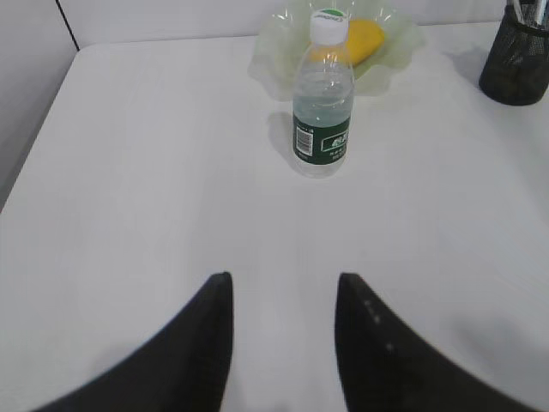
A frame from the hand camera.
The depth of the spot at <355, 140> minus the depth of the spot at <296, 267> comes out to 11 cm.
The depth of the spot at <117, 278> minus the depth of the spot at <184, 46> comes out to -26 cm.
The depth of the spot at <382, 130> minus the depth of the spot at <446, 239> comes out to 10 cm.
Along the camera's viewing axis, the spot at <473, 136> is 50 cm out.
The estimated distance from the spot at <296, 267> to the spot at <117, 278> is 16 cm.
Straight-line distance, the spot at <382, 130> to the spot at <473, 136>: 10 cm.
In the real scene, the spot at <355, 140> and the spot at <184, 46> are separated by 32 cm, point to point.
